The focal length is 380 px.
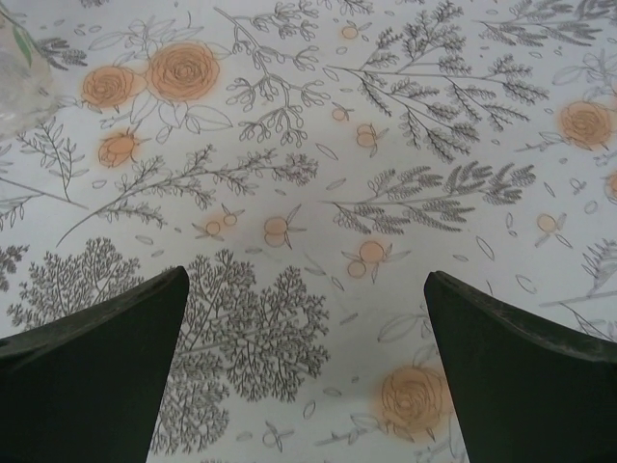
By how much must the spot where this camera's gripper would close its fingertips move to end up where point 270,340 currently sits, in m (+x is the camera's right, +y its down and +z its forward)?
(-0.016, 0.031, 0.021)

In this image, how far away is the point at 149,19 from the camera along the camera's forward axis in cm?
21.8

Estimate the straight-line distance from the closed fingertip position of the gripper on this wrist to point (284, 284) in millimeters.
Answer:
31

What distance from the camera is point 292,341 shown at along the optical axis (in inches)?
6.71

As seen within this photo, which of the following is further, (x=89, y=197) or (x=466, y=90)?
(x=466, y=90)

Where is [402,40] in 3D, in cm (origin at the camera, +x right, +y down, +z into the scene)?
(5.3, -11.0, 21.8)

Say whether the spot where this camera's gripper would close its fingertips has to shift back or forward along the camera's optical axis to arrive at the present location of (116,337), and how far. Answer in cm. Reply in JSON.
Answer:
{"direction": "back", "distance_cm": 5.4}

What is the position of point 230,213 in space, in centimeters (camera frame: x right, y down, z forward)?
(-3.9, -0.8, 18.6)

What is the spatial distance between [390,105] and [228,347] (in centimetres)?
14.9

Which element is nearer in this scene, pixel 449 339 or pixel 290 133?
pixel 449 339

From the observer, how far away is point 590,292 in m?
0.179

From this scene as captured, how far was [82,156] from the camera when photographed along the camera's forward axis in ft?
0.634

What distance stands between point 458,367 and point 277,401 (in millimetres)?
82

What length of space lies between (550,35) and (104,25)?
26.0cm

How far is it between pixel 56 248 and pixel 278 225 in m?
0.107

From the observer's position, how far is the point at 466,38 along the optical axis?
21.9cm

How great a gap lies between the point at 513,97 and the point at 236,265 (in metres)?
0.175

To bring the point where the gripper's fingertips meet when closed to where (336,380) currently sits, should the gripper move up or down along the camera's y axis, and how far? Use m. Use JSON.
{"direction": "down", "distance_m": 0.047}

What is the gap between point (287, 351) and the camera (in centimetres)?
16.9

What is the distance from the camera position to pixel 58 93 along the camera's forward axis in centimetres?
20.3

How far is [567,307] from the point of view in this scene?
177 millimetres

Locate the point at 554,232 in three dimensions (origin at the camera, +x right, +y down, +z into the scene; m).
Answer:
(0.122, 0.001, 0.187)

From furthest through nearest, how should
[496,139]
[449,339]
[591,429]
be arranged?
1. [496,139]
2. [449,339]
3. [591,429]

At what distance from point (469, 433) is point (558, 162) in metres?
0.155

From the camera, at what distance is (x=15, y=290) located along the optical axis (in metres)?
0.174

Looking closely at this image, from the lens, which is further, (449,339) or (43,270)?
(43,270)

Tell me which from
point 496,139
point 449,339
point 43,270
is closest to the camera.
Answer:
point 449,339
